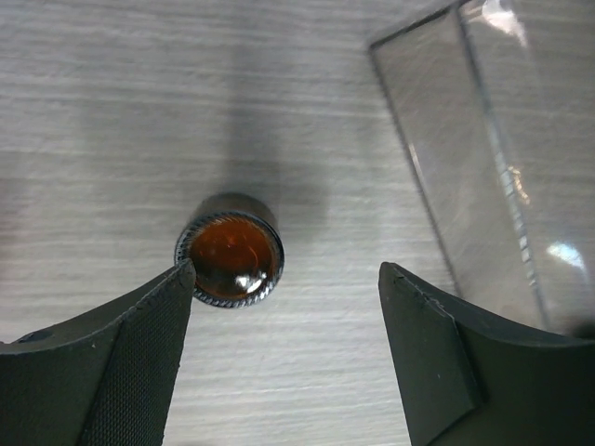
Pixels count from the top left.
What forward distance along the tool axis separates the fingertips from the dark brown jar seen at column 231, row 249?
0.011 m forward.

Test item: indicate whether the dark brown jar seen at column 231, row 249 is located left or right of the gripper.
Left!

